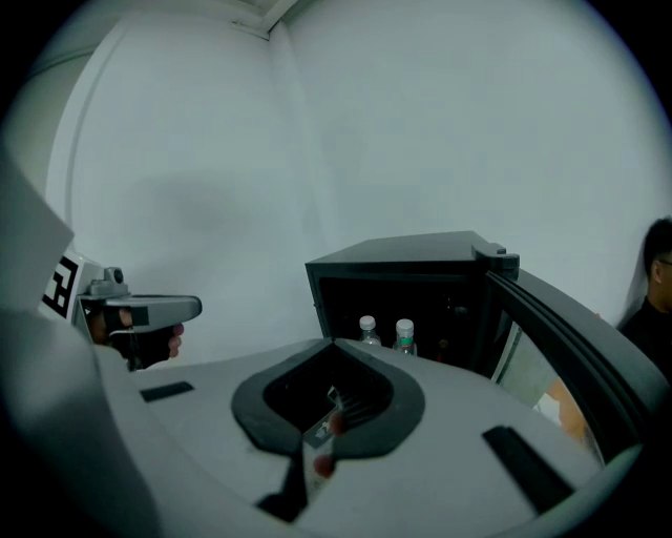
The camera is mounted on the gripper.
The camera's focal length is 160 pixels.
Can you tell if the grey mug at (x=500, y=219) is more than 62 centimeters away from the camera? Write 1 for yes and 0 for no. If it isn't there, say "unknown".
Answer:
unknown
Find a small black box-shaped fridge. Give the pixel, then the depth in cm. If it isn't there, say "unknown".
Answer:
(x=410, y=257), 25.1 centimeters
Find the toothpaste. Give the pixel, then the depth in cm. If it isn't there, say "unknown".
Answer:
unknown
